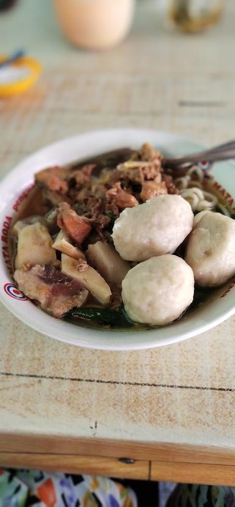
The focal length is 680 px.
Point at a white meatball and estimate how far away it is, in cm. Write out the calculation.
Position in the image: (152, 227)
Endpoints: (115, 246), (190, 208)
Apparent size = √((190 - 115)² + (246 - 208)²) = 84 px
Real size ≈ 5.0 cm
Depth = focal length × real size / apparent size = 680 × 5.0 / 84 = 40.5 cm
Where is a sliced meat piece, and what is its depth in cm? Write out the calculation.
Position in the image: (51, 289)
Endpoints: (14, 273), (84, 302)
Apparent size = √((84 - 14)² + (302 - 273)²) = 76 px
Real size ≈ 4.6 cm
Depth = focal length × real size / apparent size = 680 × 4.6 / 76 = 41.2 cm
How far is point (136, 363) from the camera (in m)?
0.41
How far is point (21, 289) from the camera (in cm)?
40.7
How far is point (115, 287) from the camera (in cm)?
42.5
